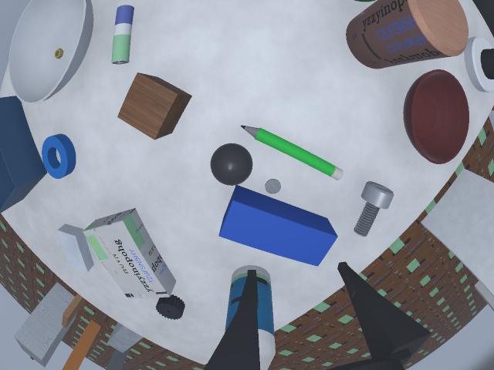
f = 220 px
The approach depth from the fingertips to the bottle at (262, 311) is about 4.0 cm.
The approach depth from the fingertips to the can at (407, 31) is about 0.8 cm.
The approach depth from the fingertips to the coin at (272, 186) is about 11.4 cm.
